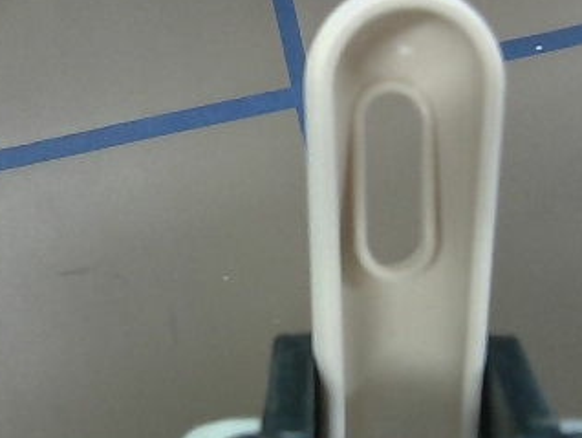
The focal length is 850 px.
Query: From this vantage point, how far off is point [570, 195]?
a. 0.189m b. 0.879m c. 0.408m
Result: c
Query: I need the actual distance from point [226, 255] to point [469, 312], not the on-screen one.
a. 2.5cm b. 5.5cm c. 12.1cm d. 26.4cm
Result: d
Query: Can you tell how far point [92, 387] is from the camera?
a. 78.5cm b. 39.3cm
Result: b
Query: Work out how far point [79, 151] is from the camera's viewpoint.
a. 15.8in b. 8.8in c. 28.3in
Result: a
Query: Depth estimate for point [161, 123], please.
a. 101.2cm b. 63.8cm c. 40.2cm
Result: c
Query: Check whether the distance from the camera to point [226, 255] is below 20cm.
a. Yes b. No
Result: b
